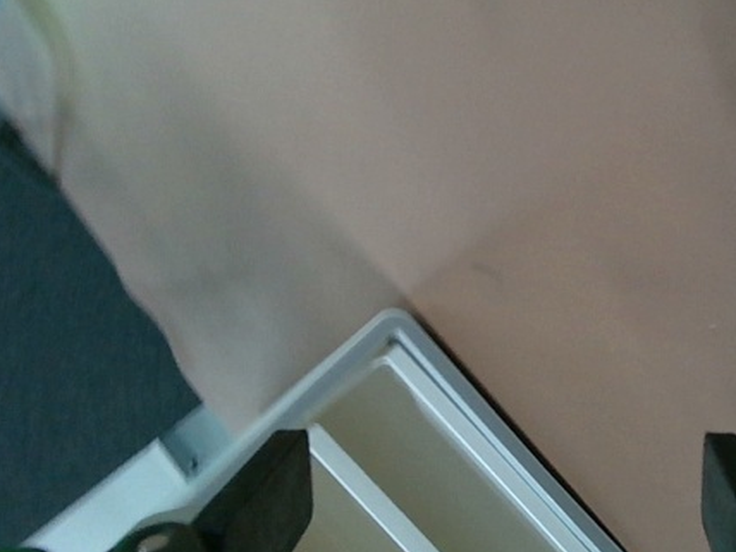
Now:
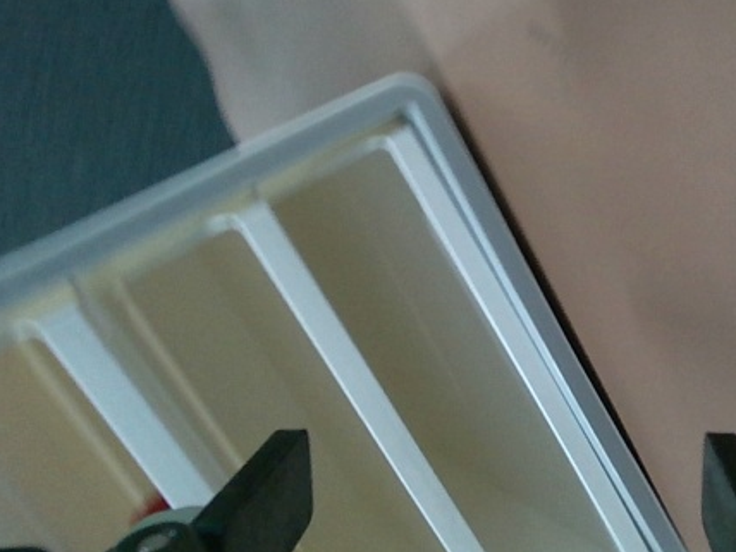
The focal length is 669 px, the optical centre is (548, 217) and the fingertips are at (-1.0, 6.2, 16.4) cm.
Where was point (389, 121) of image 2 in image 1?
[384, 345]
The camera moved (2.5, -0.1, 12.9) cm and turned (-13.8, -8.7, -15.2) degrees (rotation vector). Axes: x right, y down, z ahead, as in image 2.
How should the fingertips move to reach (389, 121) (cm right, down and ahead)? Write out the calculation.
Match in image 1: (384, 345)
Lens distortion: small
With the camera's turn undone = (384, 345) rotated by (13.8, 8.7, 15.2) degrees = (483, 150)
Parallax in x = 483 - 389 = 94 px
Pixels from centre = 483 - 548 = -65 px
Depth = (focal length × move right - pixels from centre × move ahead) / parallax = (669 × 2.5 - (-65) × 12.9) / 94 = (1672.5 - (-838.5)) / 94 = 2511 / 94 = 26.7 cm
Right of the camera = (x - centre x) × depth / focal length = (389 - 548) × 26.7 / 669 = -6.3 cm
Down from the camera = (y - centre y) × depth / focal length = (121 - 217) × 26.7 / 669 = -3.8 cm
From the fingertips = (right, down, depth) - fingertips = (-6.3, -3.8, 26.7) - (-1.0, 6.2, 16.4) = (-5.3, -10.0, 10.3) cm
Would the fingertips close on that exact spot? no
